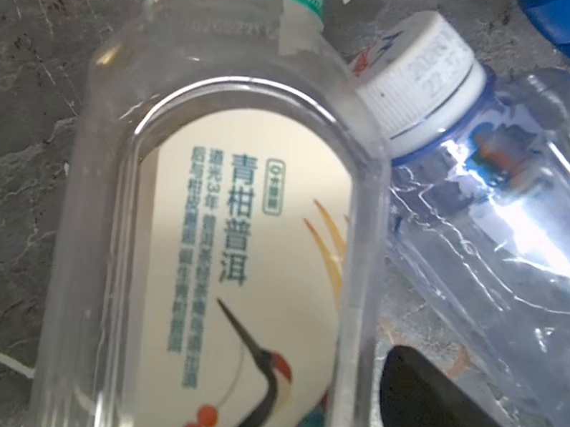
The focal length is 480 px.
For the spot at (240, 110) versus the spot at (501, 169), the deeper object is the spot at (501, 169).
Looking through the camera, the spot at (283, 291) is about 0.08 m away.
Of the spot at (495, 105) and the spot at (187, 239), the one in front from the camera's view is the spot at (187, 239).
